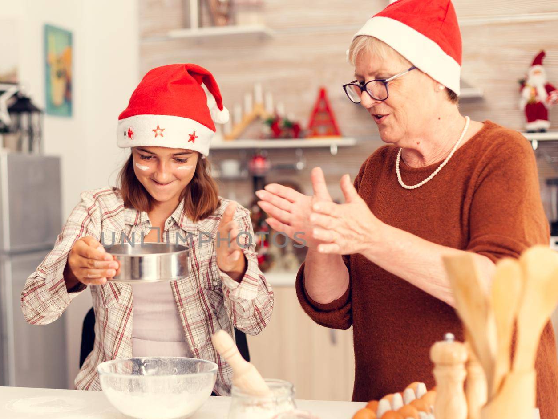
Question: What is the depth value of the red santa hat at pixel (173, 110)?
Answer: ~2.4 m.

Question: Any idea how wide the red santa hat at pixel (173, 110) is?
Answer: ~0.2 m.

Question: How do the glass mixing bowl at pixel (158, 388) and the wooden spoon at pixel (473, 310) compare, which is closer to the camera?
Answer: The wooden spoon.

